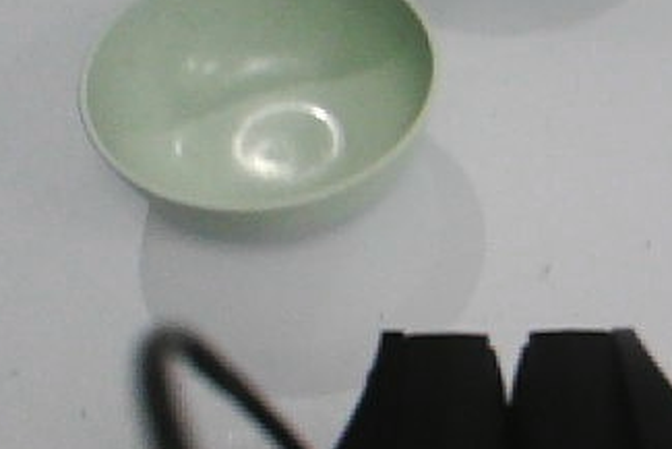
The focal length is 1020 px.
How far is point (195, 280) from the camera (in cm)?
40.0
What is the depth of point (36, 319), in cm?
38.6
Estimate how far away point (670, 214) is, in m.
0.43
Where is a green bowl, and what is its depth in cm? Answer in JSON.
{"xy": [263, 83], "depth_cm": 46.5}
